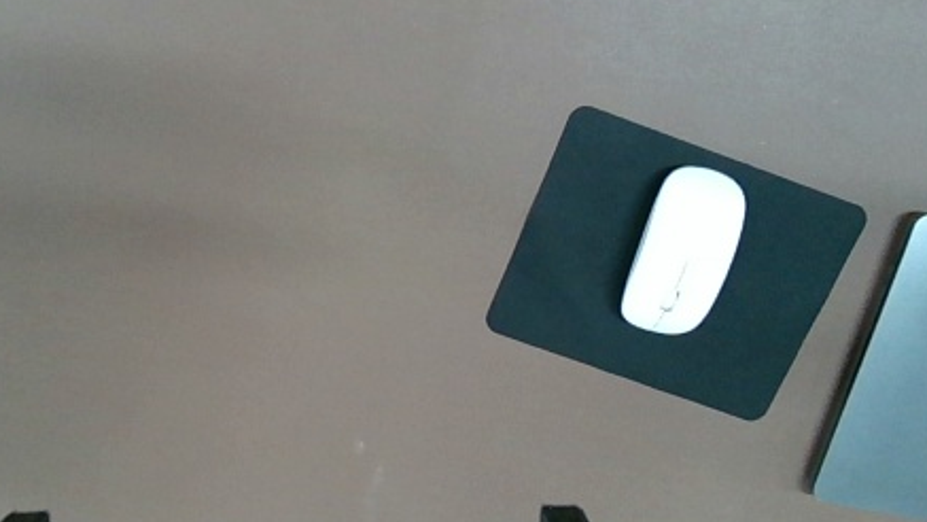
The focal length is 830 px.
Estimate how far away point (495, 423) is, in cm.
57.3
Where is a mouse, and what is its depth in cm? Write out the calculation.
Location: (686, 251)
Edges: (659, 332), (713, 169)
Size in pixels = √((713 − 659)² + (332 − 169)²) = 172 px
Physical size ≈ 11.1 cm
Depth = focal length × physical size ÷ size in pixels = 830 × 11.1 ÷ 172 = 53.6 cm
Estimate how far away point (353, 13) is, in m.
0.511
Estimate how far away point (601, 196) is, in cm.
53.3
